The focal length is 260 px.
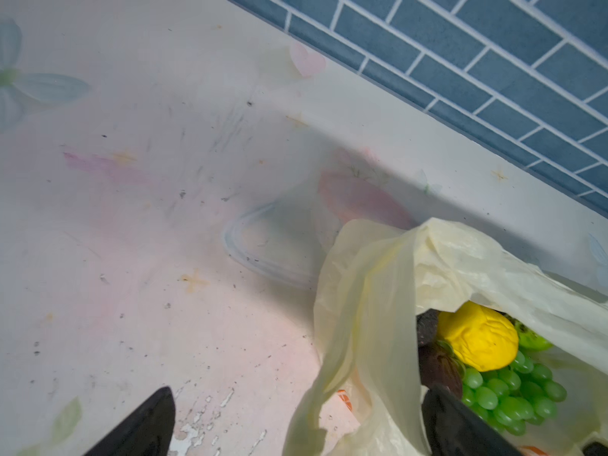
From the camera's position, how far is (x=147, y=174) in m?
0.259

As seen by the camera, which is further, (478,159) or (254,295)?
(478,159)

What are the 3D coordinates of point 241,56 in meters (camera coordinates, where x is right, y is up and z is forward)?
(-0.079, 0.198, 0.332)

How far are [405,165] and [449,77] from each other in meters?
0.140

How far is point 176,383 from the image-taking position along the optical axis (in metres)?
0.216

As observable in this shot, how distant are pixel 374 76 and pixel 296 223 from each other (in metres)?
0.273

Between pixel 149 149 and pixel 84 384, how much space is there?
207 millimetres

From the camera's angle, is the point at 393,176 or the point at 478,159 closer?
the point at 393,176

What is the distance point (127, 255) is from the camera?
23.4 cm

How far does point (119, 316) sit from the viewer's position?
0.717 feet

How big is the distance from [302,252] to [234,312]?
9.3cm

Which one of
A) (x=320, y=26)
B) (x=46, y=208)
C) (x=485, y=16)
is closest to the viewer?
(x=46, y=208)

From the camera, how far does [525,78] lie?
362 millimetres

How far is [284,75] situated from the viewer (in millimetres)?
344

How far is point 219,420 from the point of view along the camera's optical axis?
0.218m

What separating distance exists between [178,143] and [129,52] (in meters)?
0.112

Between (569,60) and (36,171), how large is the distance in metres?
0.591

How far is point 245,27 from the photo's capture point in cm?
34.6

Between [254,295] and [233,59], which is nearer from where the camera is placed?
[254,295]

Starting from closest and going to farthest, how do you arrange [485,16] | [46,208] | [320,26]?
[46,208] < [485,16] < [320,26]

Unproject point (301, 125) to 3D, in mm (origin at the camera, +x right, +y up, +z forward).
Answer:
(-4, 118, 331)

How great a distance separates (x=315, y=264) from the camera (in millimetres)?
286

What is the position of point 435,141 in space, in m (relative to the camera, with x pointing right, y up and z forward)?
(0.197, 0.119, 0.397)
